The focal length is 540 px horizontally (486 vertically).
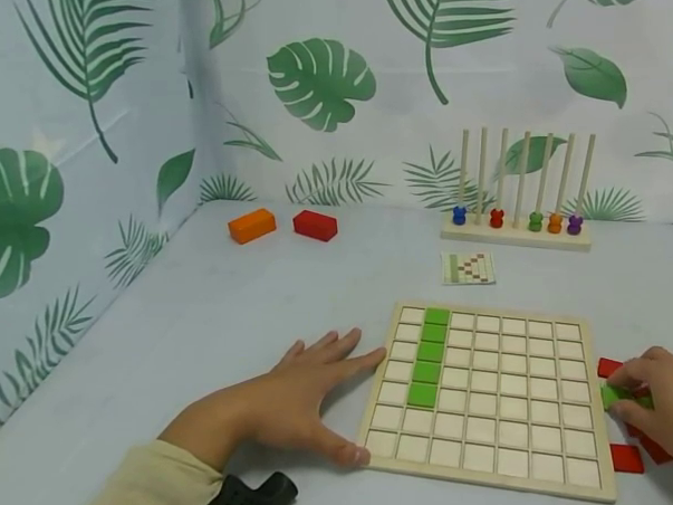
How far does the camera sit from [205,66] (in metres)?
0.740

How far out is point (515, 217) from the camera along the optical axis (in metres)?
0.741

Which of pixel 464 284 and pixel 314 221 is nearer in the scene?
pixel 464 284

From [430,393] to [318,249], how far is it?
302 millimetres

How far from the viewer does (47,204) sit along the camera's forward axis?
0.534m

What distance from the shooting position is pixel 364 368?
55.8 cm

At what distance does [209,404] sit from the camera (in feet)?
1.569

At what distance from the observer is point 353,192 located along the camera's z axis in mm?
834

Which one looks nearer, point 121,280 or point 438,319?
point 438,319

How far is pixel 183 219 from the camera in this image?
861mm

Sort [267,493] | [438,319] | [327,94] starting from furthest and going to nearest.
[327,94] → [438,319] → [267,493]

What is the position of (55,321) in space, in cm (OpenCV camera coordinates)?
(-28.2, 7.4, 60.9)

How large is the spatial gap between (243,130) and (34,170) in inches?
13.33

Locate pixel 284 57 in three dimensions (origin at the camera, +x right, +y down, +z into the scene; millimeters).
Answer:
(-68, -280, 688)

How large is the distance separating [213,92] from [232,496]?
0.562 meters

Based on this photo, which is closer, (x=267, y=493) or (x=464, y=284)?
(x=267, y=493)

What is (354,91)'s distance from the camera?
70.8 cm

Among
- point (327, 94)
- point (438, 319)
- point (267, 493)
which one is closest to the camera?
point (267, 493)

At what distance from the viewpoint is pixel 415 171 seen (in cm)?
78.4

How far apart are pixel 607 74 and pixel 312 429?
54.6 centimetres

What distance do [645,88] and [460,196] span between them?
289mm

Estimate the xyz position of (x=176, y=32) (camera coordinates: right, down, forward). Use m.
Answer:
(-0.185, -0.284, 0.629)

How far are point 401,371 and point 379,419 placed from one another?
0.199 ft
